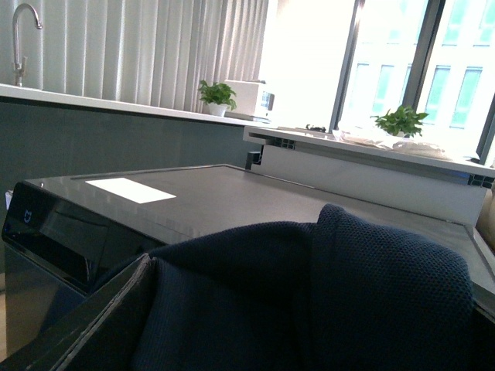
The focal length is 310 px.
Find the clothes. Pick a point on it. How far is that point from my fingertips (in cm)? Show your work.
Where the fingertips would meet: at (272, 258), depth: about 10.0 cm
Clothes: at (348, 294), depth: about 7.7 cm
Ahead = object depth - fingertip depth = 7.7 - 10.0 = -2.3 cm
Right of the fingertips: about 1.7 cm
Down from the fingertips: about 0.4 cm
Distance = sqrt(ahead^2 + right^2 + down^2) = sqrt((-2.3)^2 + 1.7^2 + 0.4^2) = 2.9 cm
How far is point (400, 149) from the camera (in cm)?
69.8
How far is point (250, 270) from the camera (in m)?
0.09
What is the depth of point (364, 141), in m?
0.77
